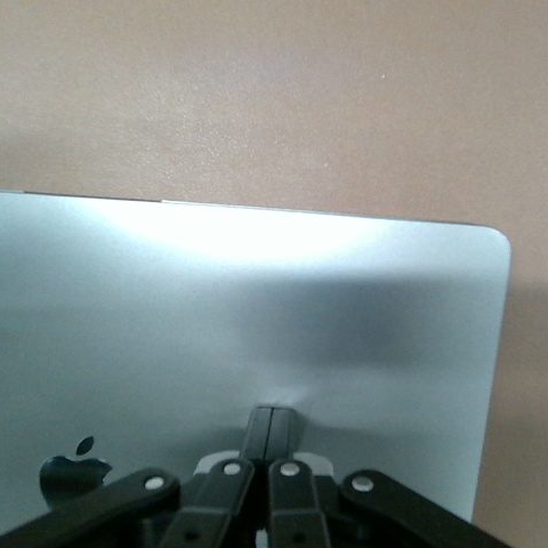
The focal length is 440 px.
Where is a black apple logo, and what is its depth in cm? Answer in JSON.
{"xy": [75, 473], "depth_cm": 17.6}
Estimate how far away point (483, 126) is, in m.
0.167
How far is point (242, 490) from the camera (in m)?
0.109
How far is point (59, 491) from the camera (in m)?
0.177
